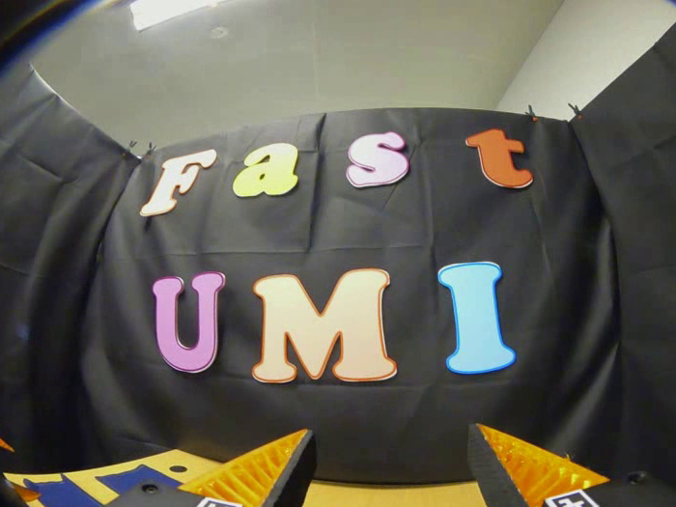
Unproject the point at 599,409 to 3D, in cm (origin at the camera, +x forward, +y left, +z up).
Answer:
(50.2, -70.0, -46.7)

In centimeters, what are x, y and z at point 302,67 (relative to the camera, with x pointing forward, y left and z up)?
(186.6, 33.0, 156.2)

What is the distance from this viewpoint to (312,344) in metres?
0.680

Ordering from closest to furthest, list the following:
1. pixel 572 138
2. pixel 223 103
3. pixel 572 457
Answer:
pixel 572 457 → pixel 572 138 → pixel 223 103

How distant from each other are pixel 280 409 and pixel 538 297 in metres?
0.703

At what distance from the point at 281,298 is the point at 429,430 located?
0.498 m

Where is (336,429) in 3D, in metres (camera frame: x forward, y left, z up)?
(0.604, 0.020, -0.455)

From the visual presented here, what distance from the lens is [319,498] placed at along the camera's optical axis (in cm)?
47.4

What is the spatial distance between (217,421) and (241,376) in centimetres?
18.1

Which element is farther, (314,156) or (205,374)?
(314,156)

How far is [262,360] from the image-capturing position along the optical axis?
0.692 m

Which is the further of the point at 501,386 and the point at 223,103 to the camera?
the point at 223,103

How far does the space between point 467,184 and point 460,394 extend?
622 mm

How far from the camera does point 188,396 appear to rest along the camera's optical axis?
2.263ft

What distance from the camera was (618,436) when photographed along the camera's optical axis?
42.2 cm

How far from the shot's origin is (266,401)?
26.05 inches

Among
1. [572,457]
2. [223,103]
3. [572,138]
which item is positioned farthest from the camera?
[223,103]

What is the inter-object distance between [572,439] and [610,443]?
0.487 ft

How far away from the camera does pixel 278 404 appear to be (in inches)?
25.70

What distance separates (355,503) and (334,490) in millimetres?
84

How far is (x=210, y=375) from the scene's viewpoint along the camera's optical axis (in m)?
0.703

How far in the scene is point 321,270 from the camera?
752 millimetres

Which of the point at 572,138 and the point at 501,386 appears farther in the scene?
the point at 572,138
